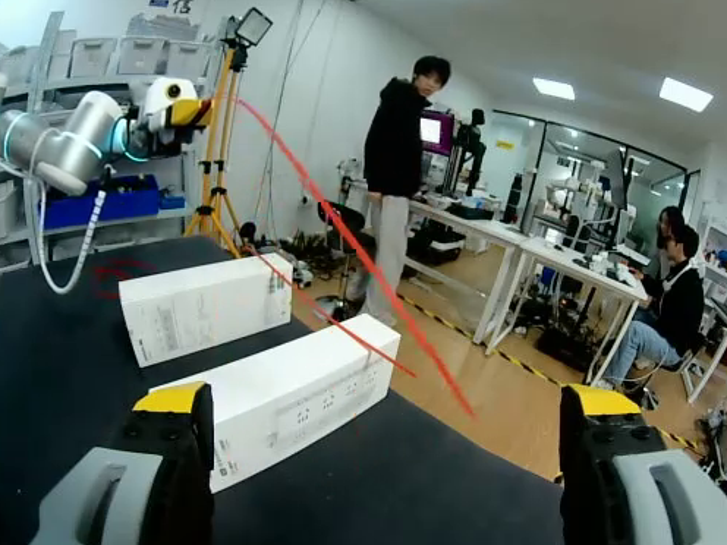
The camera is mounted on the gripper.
Pixel (307, 65) lies at roughly 7.6 feet from the camera.
The distance from the camera to pixel (128, 323) is 1.0 feet.
Of pixel (257, 451) and pixel (304, 163), the one nearer the lens is pixel (257, 451).
Relative to pixel (543, 462), pixel (362, 12) is further back by 4.4 feet.
The camera depth at pixel (475, 315) is 7.4 feet.
The straight-line distance between pixel (257, 451) and pixel (307, 65) is 9.6 feet.
Taking depth into account, pixel (543, 462) and pixel (128, 323) are 5.1 feet apart.
The 3D distance between pixel (304, 163) and pixel (362, 12) comes to 5.8 feet.
